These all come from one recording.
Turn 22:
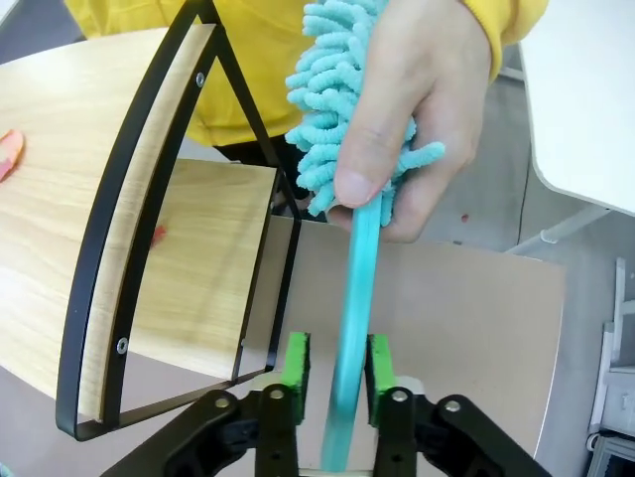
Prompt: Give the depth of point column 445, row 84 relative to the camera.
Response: 13.5 centimetres

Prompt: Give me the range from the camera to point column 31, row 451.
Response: 50.9 centimetres

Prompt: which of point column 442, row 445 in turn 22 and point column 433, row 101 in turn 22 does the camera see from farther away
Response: point column 433, row 101 in turn 22

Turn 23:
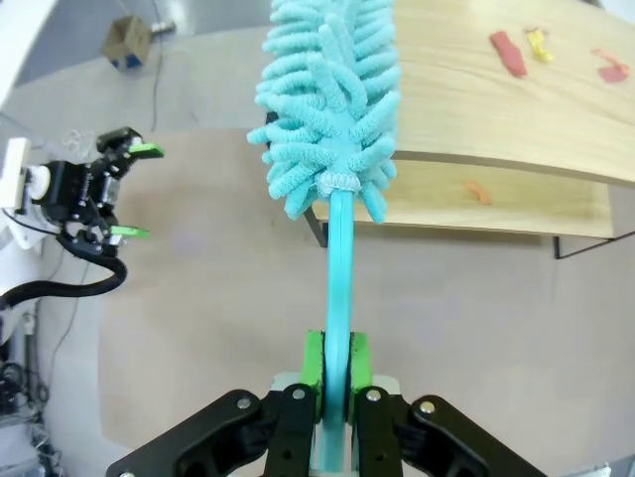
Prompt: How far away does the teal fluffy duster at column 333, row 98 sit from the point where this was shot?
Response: 14.8 centimetres

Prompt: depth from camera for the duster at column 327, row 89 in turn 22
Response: 15.3 centimetres

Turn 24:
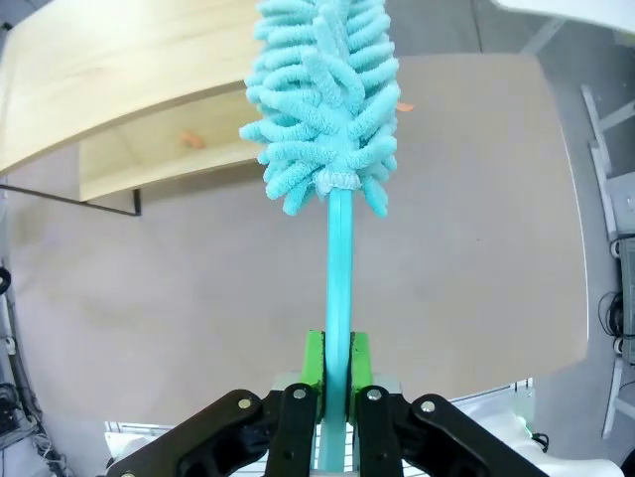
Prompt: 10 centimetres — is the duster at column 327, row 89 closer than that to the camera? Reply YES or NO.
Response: NO

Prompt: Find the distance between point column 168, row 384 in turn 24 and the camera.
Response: 61.6 centimetres

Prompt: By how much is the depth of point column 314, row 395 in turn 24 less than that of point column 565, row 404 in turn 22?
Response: 103.0 centimetres

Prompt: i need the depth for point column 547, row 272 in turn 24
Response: 48.8 centimetres

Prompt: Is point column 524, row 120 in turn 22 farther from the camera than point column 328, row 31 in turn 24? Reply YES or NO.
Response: YES

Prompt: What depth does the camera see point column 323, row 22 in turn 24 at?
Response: 14.8 centimetres

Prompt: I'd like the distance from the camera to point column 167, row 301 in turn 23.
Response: 60.6 centimetres

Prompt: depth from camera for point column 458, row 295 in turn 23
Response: 49.1 centimetres

